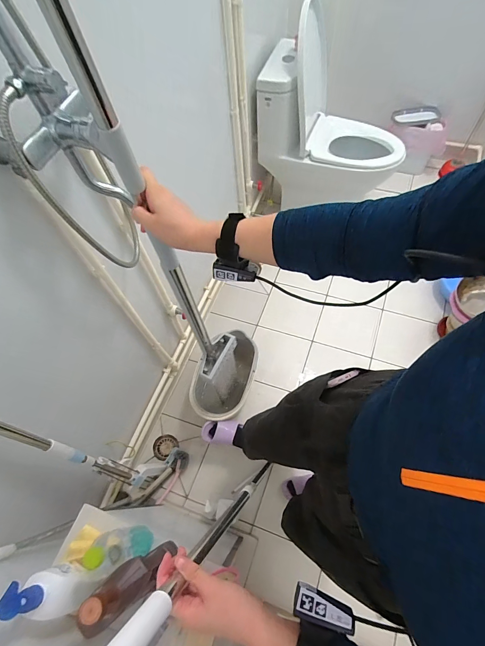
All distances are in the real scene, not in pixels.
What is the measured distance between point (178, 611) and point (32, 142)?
0.714 m

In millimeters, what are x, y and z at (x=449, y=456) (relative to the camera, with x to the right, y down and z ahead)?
(131, 85, 174)

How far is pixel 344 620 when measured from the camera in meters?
0.285

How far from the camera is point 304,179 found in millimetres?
1706

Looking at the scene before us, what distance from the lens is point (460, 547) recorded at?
0.150 meters

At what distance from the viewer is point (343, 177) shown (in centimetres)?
163.3

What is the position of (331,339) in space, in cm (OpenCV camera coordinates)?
(45.6, 10.3, 152.7)

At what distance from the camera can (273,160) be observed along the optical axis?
1715 millimetres

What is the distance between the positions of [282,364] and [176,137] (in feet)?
4.230

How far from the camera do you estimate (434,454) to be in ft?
0.601

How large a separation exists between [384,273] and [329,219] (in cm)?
8.9

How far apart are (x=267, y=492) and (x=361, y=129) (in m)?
1.869

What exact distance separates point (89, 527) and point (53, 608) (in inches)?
7.72

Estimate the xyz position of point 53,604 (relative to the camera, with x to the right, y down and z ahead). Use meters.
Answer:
(-0.330, 0.495, 0.453)

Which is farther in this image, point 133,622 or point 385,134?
point 385,134

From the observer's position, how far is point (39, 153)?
0.552m

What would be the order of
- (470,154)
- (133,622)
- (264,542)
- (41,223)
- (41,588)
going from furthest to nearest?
(470,154) > (264,542) > (41,223) > (41,588) > (133,622)

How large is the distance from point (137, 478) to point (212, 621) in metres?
0.896

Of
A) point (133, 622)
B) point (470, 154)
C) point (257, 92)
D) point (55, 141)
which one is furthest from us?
point (470, 154)

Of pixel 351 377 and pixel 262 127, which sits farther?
pixel 262 127

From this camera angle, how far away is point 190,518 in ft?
3.794

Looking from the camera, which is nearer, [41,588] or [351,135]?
[41,588]

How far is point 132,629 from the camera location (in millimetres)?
244
